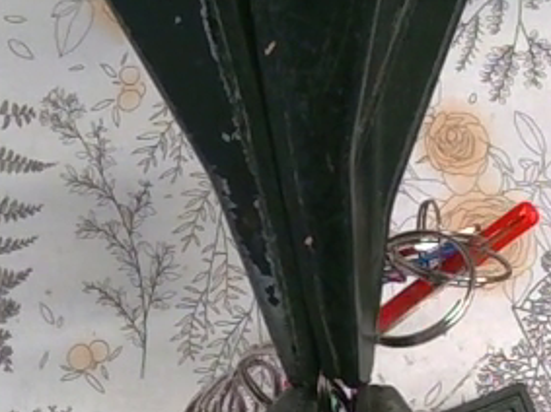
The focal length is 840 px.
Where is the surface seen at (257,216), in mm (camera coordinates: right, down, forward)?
(-2, 2, 114)

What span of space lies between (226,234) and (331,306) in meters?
0.220

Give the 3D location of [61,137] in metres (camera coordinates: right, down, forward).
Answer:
(-0.085, -0.027, 0.350)

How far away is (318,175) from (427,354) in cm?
22.9

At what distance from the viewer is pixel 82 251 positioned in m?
0.339

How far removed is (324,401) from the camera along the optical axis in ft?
0.423

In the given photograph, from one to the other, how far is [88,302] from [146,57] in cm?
24.3

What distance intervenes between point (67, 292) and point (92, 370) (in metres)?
0.032

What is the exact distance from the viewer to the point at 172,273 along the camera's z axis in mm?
335

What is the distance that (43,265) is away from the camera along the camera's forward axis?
1.109 ft

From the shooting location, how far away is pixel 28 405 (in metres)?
0.326

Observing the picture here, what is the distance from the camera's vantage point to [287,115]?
10.4 cm

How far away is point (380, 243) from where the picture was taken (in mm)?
130

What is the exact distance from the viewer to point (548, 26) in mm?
351

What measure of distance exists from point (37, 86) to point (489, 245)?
0.635 ft

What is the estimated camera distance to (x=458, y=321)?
32.4 cm

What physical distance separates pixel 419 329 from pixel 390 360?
0.017m

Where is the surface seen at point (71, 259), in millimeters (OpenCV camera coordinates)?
(-80, 22, 338)
